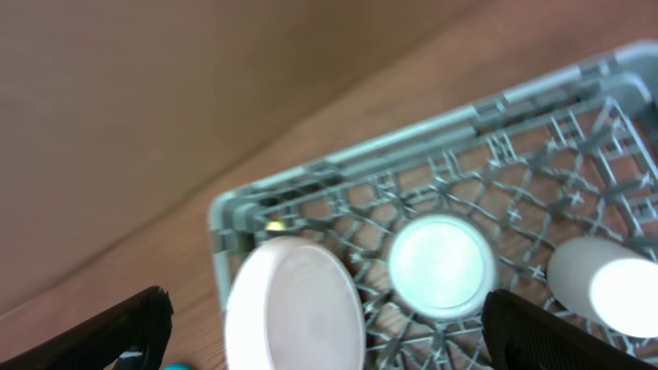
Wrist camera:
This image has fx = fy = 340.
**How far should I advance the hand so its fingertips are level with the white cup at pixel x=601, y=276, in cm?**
12.8

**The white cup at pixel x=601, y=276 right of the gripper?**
Yes

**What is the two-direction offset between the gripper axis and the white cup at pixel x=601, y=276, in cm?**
20.7 to the right, 9.7 down

